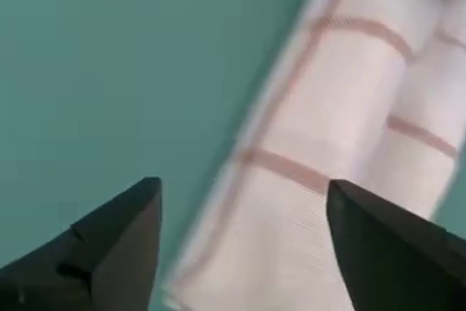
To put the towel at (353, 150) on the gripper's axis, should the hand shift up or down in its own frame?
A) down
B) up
A) down
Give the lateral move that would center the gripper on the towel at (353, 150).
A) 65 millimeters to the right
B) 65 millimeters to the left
A) 65 millimeters to the right
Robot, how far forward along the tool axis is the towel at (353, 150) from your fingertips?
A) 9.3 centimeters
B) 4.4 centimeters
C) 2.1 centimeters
A) 9.3 centimeters
